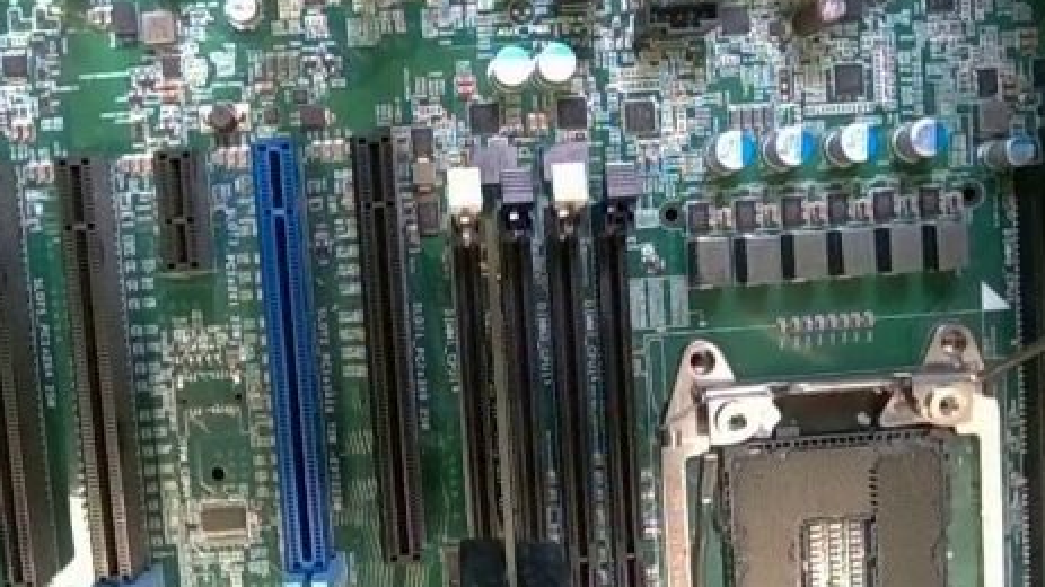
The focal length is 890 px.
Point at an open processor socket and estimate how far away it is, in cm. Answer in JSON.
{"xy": [836, 536], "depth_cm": 19.8}
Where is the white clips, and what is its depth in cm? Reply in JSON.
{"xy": [466, 186], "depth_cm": 17.6}
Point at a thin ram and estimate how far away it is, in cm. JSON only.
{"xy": [504, 402], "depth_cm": 19.3}
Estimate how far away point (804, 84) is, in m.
0.193
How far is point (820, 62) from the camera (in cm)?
19.3
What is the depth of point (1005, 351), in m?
0.198
